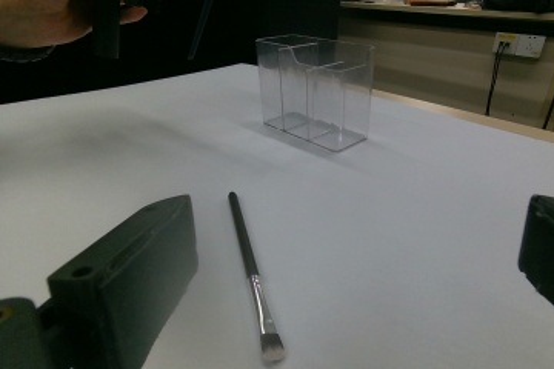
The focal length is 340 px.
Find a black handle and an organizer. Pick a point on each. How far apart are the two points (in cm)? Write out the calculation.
Black handle: pixel (239, 220), depth ≈ 24.6 cm
Organizer: pixel (316, 71), depth ≈ 32.5 cm
Difference in the image plane ≈ 14.7 cm
Depth difference = 32.5 - 24.6 = 7.9 cm
Total distance = √(difference in the image plane² + depth difference²) = √(14.7² + 7.9²) = 16.7 cm
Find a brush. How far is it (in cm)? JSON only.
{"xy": [270, 339], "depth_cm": 16.4}
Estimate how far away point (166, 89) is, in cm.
56.1
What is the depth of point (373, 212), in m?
0.264
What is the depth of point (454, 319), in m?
0.181
